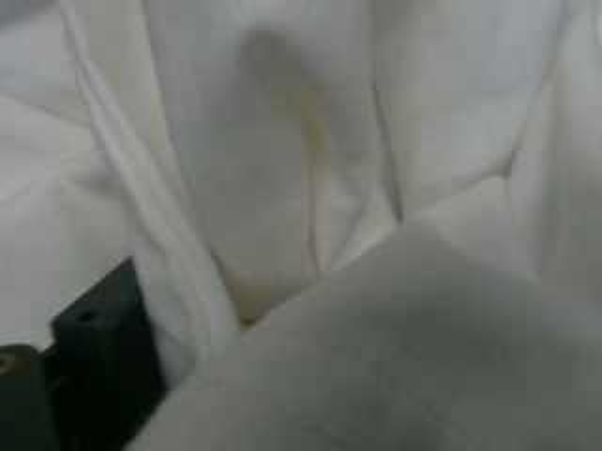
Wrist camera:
**Question:** Camera-to-spot at 27,254 range?
**Answer:** 12.4 cm

**Question:** Report the depth difference of the spot at 6,173 with respect to the spot at 64,248.
**Answer:** 2.9 cm

**Question:** Between the spot at 414,177 and the spot at 57,96, which is at greater depth?
**Answer:** The spot at 57,96

